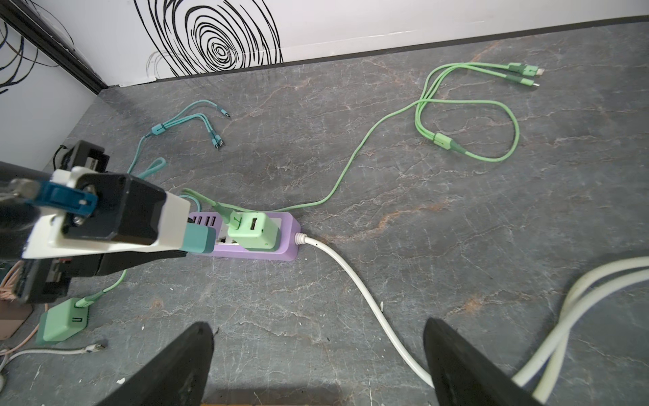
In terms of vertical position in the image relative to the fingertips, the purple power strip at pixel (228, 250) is further up.
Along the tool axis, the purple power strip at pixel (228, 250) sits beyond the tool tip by 161 millimeters.
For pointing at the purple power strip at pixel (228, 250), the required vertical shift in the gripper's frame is down.
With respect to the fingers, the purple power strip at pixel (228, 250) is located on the left.
